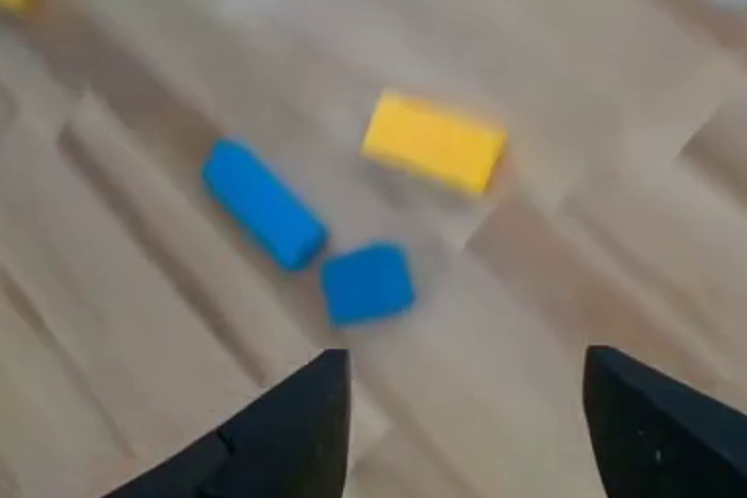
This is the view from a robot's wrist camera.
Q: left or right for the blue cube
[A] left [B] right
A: [A] left
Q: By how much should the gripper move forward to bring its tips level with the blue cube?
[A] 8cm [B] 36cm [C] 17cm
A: [C] 17cm
